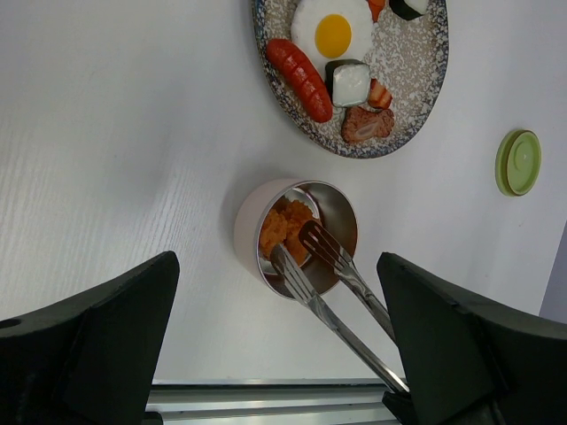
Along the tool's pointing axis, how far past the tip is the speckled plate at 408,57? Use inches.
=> 13.5 inches in the pointing direction.
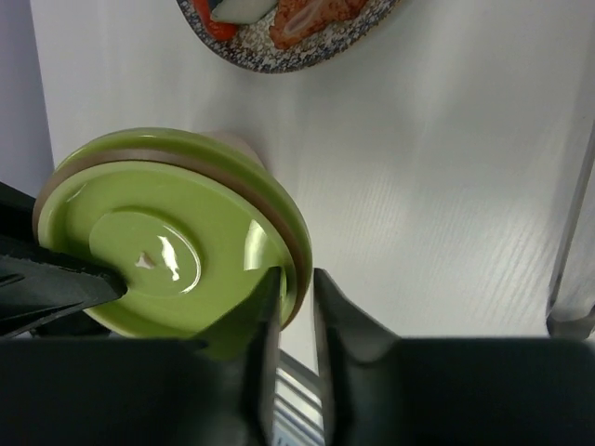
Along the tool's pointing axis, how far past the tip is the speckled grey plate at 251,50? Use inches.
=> 8.3 inches in the pointing direction.
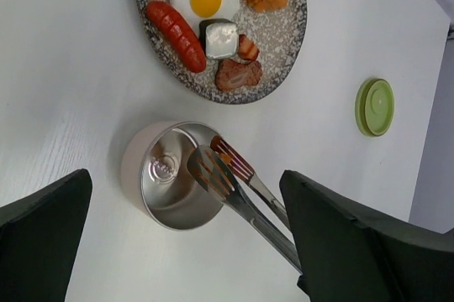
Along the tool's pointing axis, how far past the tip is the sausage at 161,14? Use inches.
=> 9.4 inches in the pointing direction.
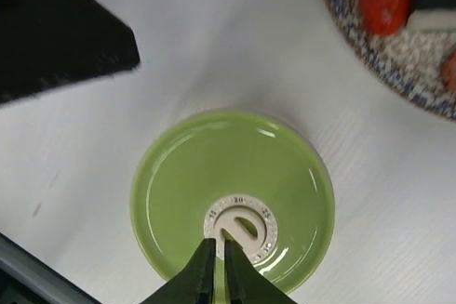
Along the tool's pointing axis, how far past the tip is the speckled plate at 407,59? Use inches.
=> 4.8 inches in the pointing direction.
